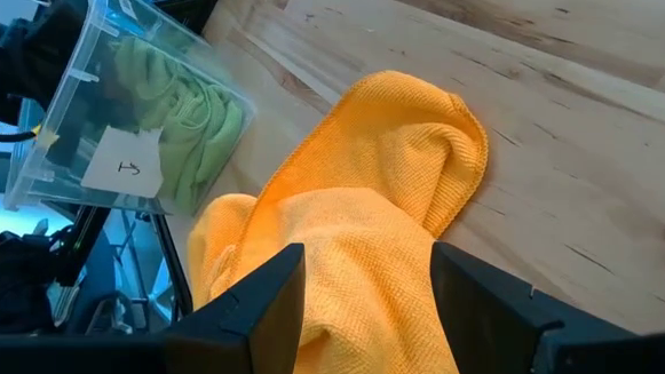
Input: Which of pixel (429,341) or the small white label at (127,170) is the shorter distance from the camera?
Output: pixel (429,341)
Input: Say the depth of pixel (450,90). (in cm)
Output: 22.1
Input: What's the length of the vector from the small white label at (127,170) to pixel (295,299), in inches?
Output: 11.6
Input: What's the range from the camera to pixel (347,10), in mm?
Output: 309
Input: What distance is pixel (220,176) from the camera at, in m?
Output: 0.383
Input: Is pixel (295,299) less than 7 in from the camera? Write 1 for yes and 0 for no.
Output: 1
